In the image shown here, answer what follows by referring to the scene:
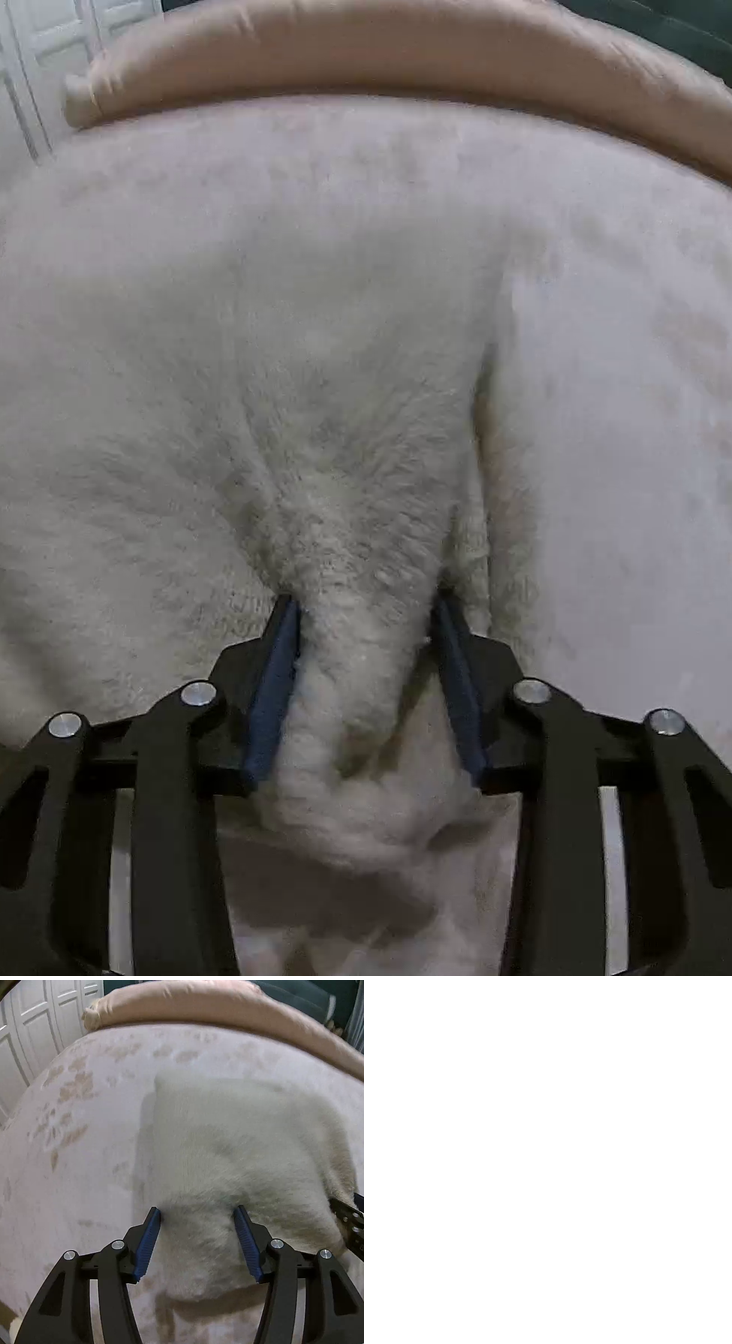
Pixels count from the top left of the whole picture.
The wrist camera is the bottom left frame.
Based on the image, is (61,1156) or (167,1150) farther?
(61,1156)

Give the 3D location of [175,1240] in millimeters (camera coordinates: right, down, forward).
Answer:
(-5, 53, 108)

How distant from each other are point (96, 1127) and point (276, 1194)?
233mm

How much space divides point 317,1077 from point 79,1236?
0.653 meters

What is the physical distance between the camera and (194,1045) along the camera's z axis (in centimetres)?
37.5

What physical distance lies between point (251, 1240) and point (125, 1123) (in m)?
0.209

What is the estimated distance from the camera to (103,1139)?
0.211 meters

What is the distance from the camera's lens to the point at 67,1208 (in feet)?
0.531

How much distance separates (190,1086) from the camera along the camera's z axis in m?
0.168

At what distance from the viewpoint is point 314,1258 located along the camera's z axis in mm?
56

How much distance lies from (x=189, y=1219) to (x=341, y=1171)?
0.571 ft

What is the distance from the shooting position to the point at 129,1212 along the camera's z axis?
0.166 m

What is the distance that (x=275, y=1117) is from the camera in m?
0.151

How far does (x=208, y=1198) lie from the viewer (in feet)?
0.357

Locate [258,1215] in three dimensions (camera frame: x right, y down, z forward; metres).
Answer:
(0.054, 0.039, 0.112)

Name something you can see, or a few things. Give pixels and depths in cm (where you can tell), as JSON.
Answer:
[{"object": "white fluffy garment", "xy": [239, 1136], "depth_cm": 13.3}, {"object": "peach rolled duvet", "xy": [225, 1011]}, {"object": "pale pink sheet", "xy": [85, 1148], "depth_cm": 20.4}]

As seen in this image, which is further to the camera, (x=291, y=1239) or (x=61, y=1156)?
(x=61, y=1156)

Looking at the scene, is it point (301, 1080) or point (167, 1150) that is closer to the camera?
point (167, 1150)
